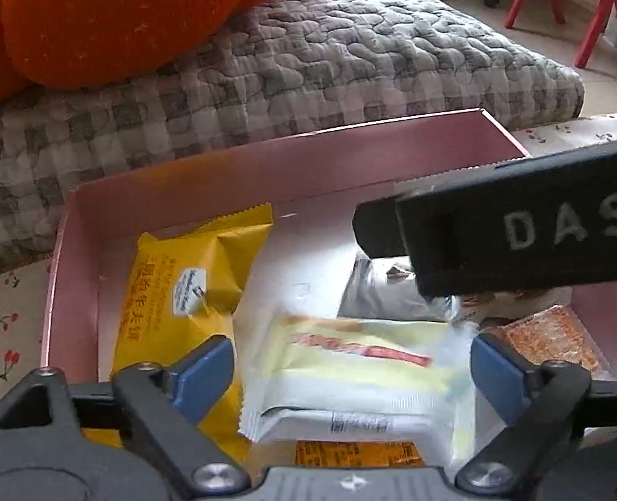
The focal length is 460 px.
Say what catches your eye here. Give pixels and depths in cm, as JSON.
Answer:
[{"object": "orange wrapper", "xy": [356, 454], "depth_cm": 15.7}, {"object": "quilted grey cushion", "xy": [331, 62], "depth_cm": 28.3}, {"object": "pale yellow-and-white packet", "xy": [356, 383], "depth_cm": 16.5}, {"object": "pink box", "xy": [183, 179], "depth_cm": 24.6}, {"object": "yellow packet", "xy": [189, 284], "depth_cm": 18.0}]

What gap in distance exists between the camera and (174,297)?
0.578 feet

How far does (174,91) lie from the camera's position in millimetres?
263

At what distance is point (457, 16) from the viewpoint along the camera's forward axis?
0.34m

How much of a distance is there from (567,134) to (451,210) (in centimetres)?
32.4

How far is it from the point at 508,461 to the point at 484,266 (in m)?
0.03

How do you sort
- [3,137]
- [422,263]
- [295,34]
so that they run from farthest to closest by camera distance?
1. [295,34]
2. [3,137]
3. [422,263]

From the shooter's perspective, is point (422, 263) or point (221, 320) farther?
point (221, 320)

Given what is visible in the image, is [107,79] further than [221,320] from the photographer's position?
Yes

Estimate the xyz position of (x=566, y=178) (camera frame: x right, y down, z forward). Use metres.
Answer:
(0.037, -0.010, 0.058)

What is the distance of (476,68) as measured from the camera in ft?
1.00

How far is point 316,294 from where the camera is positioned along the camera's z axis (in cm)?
23.2

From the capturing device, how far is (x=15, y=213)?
0.24m

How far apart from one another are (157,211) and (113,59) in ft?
0.30

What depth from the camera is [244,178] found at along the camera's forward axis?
257 mm

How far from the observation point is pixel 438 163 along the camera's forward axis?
0.921 feet

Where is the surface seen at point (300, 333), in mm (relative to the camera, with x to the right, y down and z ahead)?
(-4, 33, 182)

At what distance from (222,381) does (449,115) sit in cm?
21.0
